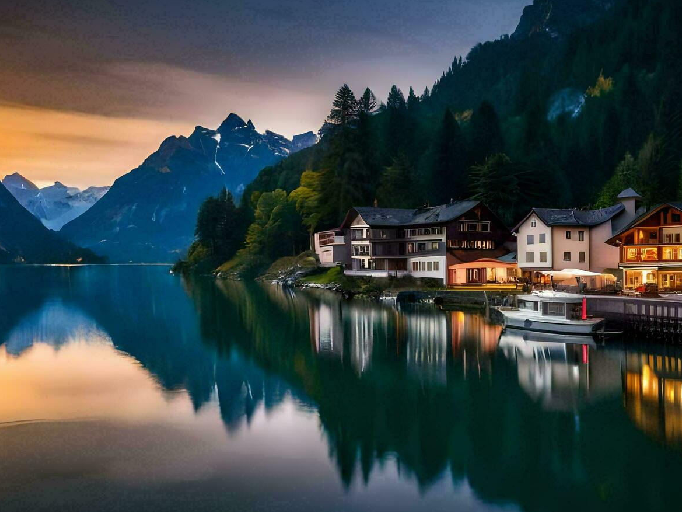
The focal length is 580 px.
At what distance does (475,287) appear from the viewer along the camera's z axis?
7184 centimetres

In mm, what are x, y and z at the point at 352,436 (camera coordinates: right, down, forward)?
(416, 6746, 21664)

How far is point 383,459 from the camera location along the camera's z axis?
19349 mm

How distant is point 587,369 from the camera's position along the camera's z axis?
1308 inches

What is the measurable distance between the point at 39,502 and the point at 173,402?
11.3 m

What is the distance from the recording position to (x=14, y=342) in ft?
152

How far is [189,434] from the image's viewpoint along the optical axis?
73.8 ft

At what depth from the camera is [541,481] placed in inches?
684

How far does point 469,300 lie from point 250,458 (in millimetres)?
48101

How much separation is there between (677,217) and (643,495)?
46.6 meters

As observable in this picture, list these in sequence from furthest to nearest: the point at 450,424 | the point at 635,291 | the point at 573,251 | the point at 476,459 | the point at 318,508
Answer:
1. the point at 573,251
2. the point at 635,291
3. the point at 450,424
4. the point at 476,459
5. the point at 318,508

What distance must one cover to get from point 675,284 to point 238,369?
43283mm

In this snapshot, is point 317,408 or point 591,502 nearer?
point 591,502

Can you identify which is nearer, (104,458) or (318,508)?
(318,508)

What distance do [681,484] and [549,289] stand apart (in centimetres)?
4363

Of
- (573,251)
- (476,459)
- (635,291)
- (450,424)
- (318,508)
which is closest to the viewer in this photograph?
(318,508)

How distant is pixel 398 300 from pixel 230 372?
127 ft

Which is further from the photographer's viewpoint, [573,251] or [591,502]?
[573,251]

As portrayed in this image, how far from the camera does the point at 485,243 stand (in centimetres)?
7895

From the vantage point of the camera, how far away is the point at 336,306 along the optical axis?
2707 inches

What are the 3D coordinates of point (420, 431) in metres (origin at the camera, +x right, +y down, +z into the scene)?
(3.03, 6.68, 22.16)

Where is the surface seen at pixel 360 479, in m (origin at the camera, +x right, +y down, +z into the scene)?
(0.59, 6.84, 17.84)

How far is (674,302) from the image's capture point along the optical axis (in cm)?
4041
